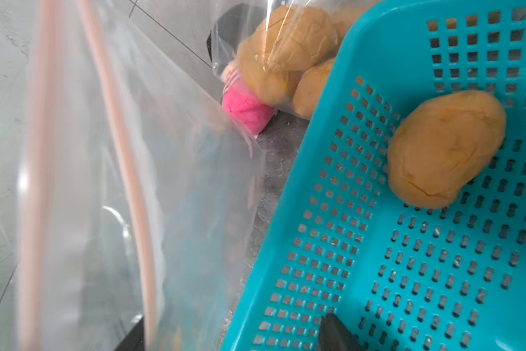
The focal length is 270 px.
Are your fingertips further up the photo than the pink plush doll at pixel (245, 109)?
no

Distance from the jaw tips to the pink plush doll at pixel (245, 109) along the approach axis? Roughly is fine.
approx. 28cm

